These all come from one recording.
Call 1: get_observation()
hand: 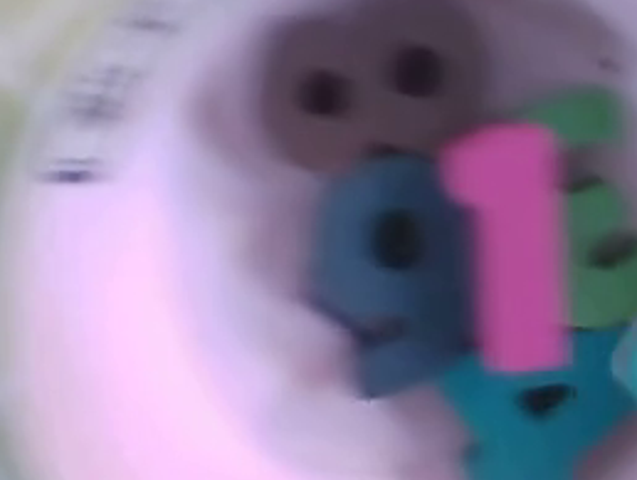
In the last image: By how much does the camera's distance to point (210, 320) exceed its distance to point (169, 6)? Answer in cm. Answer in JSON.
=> {"result_cm": 4.1}
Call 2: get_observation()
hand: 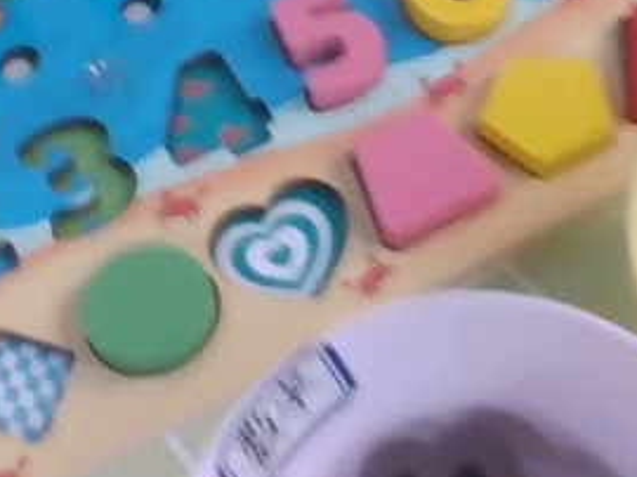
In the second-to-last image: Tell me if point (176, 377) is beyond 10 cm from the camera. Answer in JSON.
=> {"result": true}
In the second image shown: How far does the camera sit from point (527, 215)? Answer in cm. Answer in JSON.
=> {"result_cm": 37.9}
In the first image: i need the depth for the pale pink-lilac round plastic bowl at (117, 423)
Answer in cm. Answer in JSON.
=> {"result_cm": 22.4}
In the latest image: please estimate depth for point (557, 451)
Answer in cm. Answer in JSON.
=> {"result_cm": 34.3}
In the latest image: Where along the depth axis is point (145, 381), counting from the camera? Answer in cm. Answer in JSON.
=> {"result_cm": 36.6}
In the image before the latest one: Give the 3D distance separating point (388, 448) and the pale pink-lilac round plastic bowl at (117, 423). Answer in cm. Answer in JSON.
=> {"result_cm": 5.0}
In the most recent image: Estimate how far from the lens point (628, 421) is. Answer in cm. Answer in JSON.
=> {"result_cm": 32.2}
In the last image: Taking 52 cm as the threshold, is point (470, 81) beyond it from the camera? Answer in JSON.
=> {"result": false}
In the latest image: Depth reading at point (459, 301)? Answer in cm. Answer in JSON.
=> {"result_cm": 32.0}
